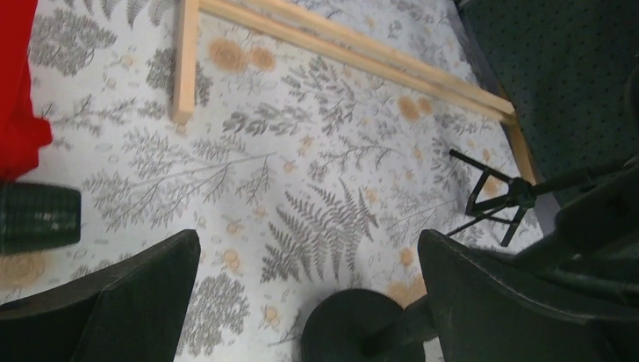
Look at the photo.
depth of pixel (131, 177) = 29.0 centimetres
nearer of the black microphone at (11, 218) and pixel (389, 133) = the black microphone at (11, 218)
pixel (125, 235) camera range = 27.4 centimetres
depth of pixel (498, 300) = 8.7 centimetres
camera-to-pixel (454, 149) distance = 54.1 centimetres
pixel (101, 10) depth (from camera) = 32.0 centimetres
